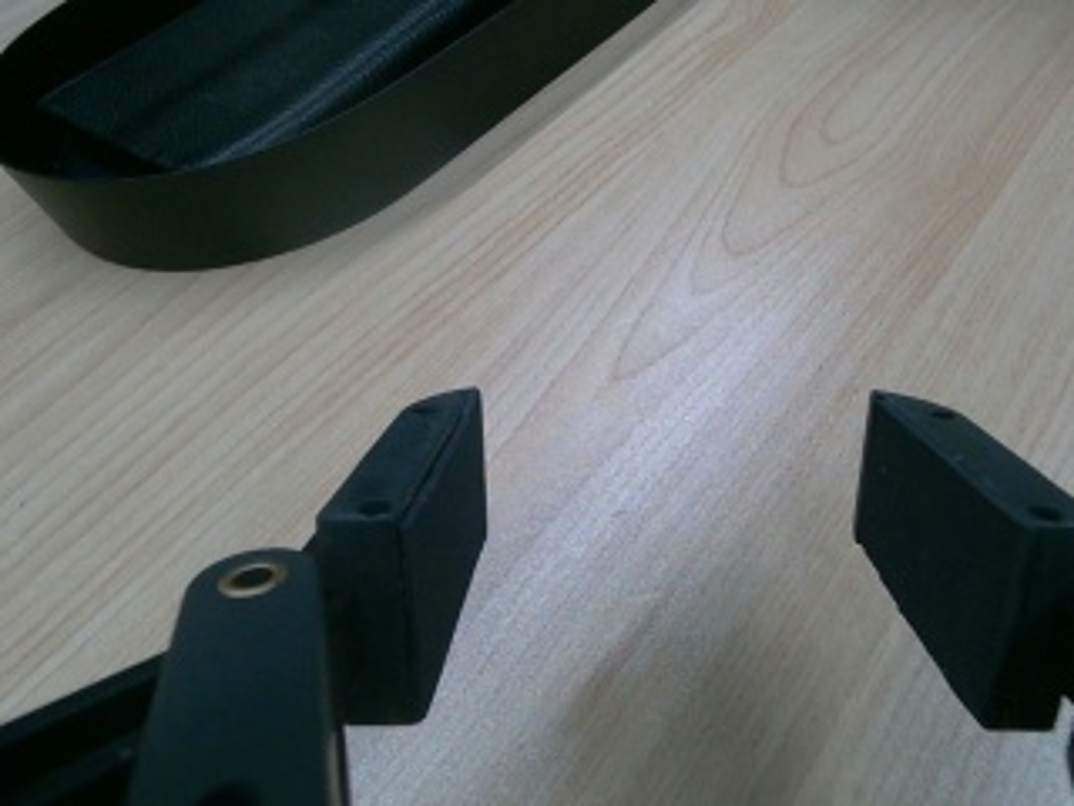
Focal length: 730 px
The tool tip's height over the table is 3.1 centimetres.
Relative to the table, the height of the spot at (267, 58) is 2.2 centimetres.
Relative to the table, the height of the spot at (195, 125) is 2.2 centimetres.
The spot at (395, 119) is 2.2 centimetres above the table.
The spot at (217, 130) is 2.1 centimetres above the table.
